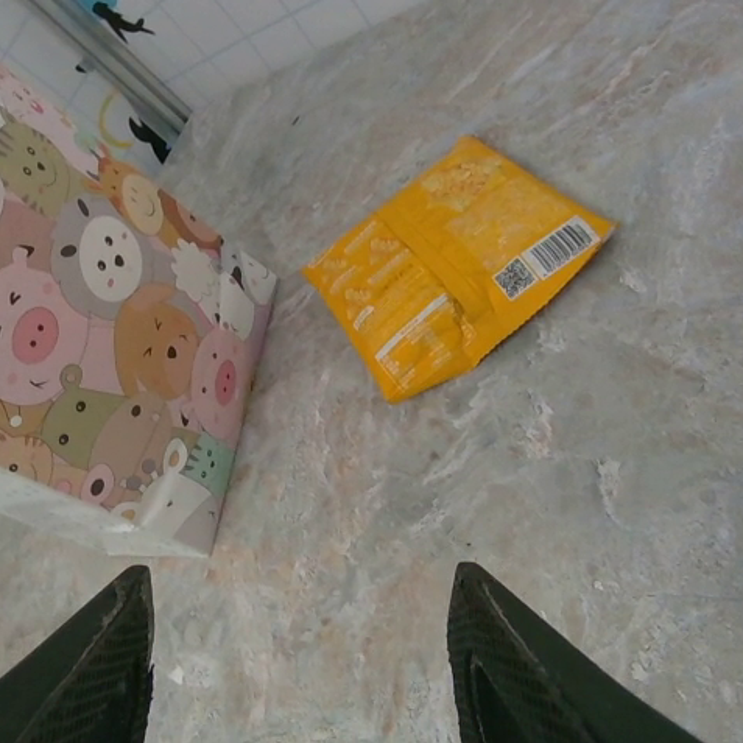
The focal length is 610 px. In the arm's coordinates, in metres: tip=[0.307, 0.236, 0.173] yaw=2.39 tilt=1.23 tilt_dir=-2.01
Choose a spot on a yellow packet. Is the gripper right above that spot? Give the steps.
Yellow packet: at (478, 242)
Where the gripper would land: (639, 724)
Offset right in the image: about -0.001 m
Offset up in the image: about 0.210 m
Image right, in the arm's axes = (cos(yaw), sin(yaw)) = (cos(2.39), sin(2.39)) = (-0.731, 0.683)
Image up, in the arm's axes = (-sin(yaw), cos(yaw)) = (-0.683, -0.731)
Move = offset right * image right + offset up * image up = -0.001 * (-0.731, 0.683) + 0.210 * (-0.683, -0.731) = (-0.143, -0.154) m
Target = tip + move = (0.307, 0.236) + (-0.143, -0.154) = (0.164, 0.082) m
Length of the move = sqrt((-0.143)^2 + (-0.154)^2) = 0.210 m
Lined up (within 0.02 m)? 0.210 >= 0.02, so no
